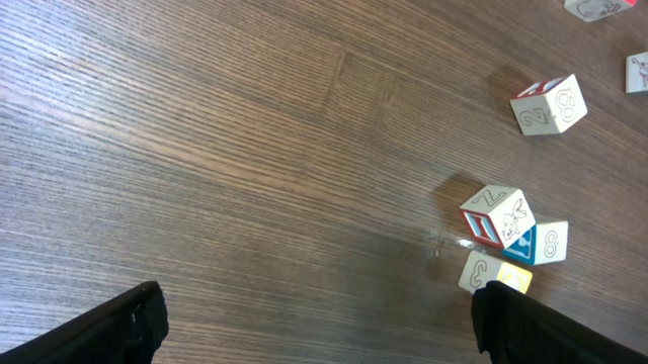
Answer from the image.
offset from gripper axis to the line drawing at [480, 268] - 10.9 cm right and 8.3 cm down
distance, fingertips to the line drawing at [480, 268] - 17.5 cm
